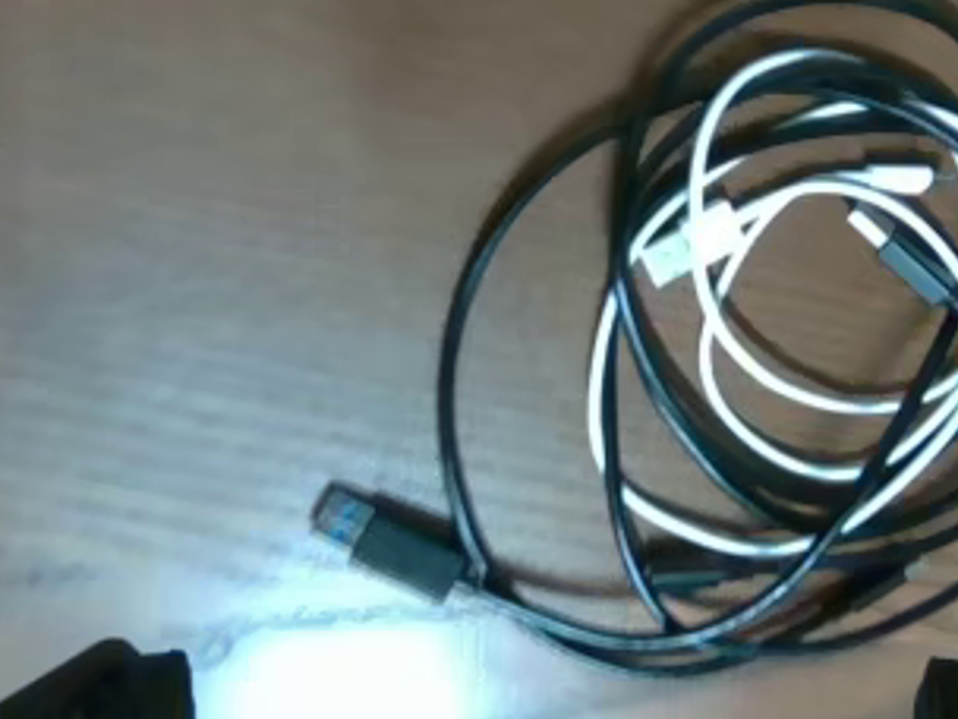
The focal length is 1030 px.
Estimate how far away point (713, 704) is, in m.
0.302
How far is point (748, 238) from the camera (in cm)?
26.9
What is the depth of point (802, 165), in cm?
27.3
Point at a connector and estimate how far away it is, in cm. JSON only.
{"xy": [401, 540], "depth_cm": 26.6}
